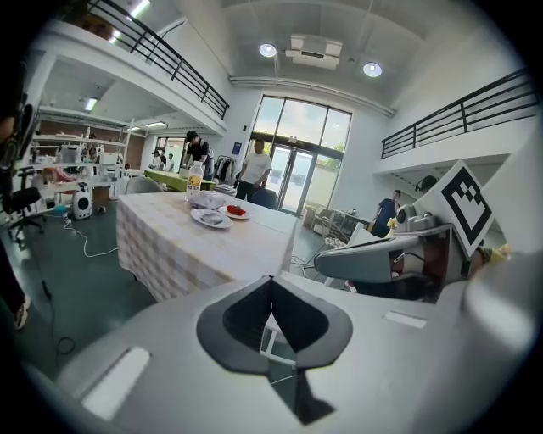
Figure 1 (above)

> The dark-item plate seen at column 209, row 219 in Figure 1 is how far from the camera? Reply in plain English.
That's 0.4m.
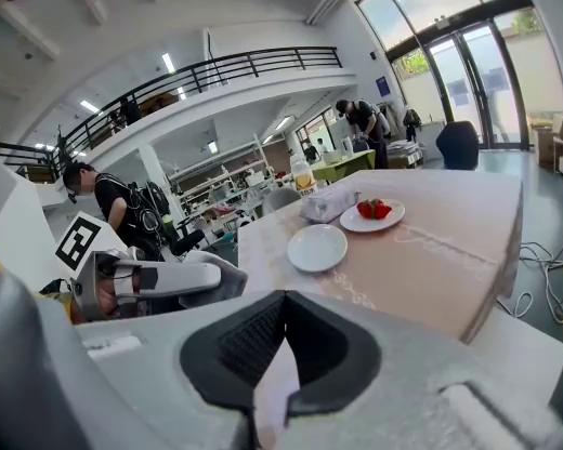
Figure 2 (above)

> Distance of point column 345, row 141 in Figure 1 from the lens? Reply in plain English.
About 3.9m from the camera.
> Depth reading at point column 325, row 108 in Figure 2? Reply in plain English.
4.4m.
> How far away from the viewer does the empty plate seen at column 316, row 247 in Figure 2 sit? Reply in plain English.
I'd estimate 0.3m.
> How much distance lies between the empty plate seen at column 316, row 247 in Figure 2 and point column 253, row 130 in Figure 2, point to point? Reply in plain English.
About 5.1m, straight-line.
